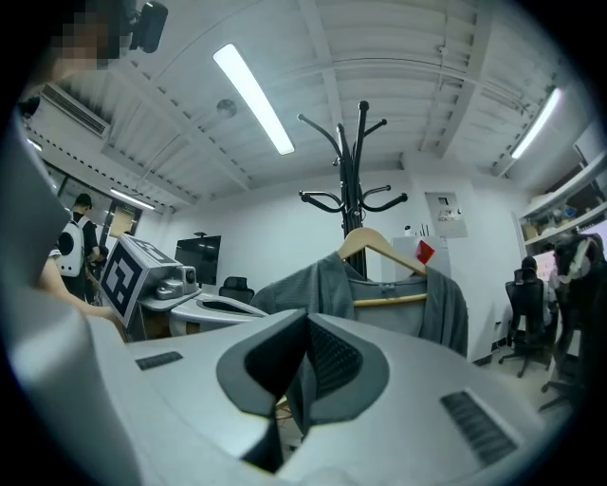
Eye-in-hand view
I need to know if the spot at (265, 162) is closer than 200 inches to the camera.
yes
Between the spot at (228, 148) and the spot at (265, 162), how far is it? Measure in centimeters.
around 59.3 centimeters
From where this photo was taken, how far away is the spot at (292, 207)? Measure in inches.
around 81.6 inches
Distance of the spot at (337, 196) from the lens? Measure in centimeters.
around 191.5 centimeters
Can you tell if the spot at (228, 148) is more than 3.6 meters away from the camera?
no
